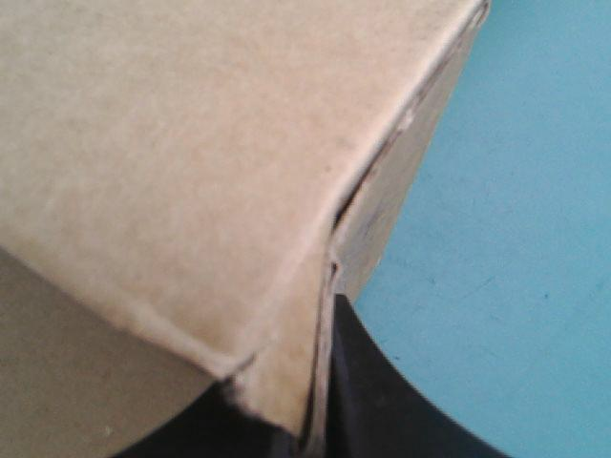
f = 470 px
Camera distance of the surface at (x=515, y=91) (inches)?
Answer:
14.2 in.
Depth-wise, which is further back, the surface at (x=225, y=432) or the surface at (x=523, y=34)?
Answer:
The surface at (x=523, y=34).
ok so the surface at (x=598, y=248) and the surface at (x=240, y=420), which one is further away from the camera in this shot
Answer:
The surface at (x=598, y=248).
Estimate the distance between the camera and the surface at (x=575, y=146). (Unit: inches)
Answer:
13.6 in.
